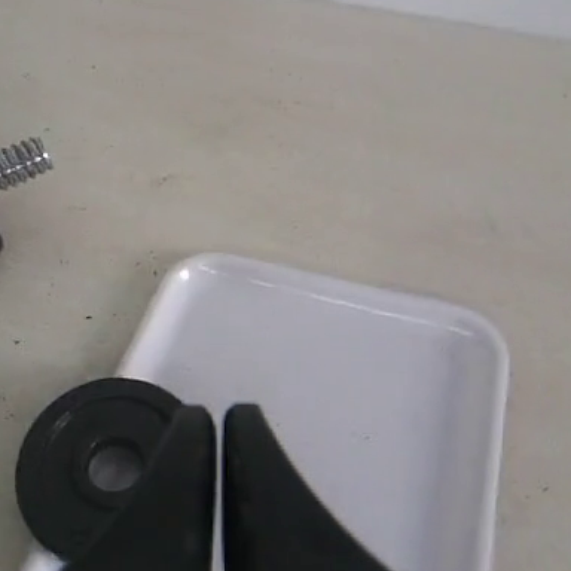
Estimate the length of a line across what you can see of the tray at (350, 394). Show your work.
Actual span ≈ 21.2 cm
Edges: (174, 271), (497, 484)
Span in pixels = √((497 − 174)² + (484 − 271)²) = 387 px
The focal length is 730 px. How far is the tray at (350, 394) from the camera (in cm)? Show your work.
Distance from the camera = focal length × actual span ÷ span in pixels = 730 × 21.2 ÷ 387 = 40.0 cm
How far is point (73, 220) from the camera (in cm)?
49.4
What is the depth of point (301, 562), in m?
0.07
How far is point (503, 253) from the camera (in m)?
0.46
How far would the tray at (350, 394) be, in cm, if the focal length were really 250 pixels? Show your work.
Distance from the camera = focal length × actual span ÷ span in pixels = 250 × 21.2 ÷ 387 = 13.7 cm
